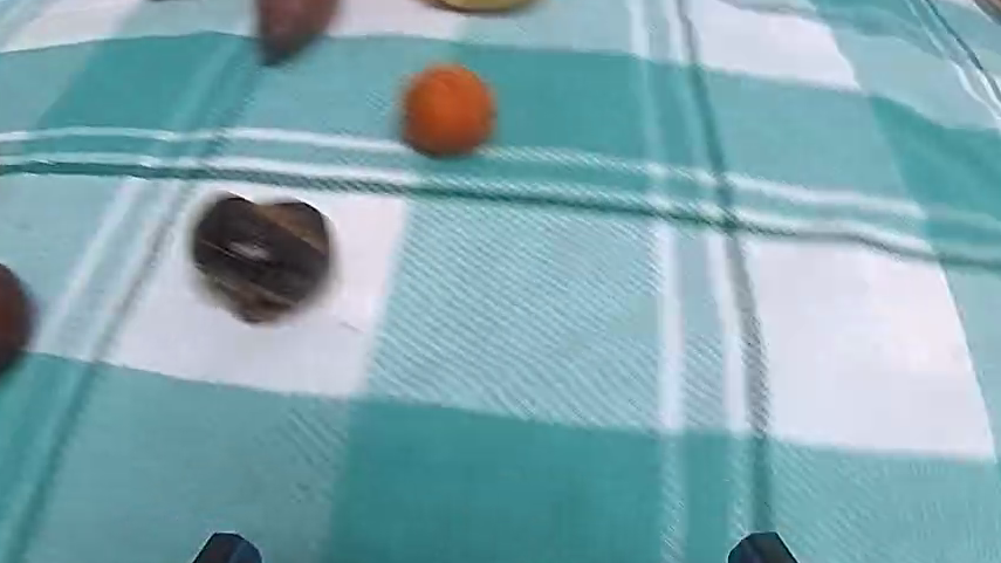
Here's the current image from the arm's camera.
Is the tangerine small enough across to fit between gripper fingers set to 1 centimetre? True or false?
False.
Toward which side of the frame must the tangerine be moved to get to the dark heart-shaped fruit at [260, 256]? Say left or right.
Left.
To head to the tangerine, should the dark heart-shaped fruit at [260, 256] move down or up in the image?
Up.
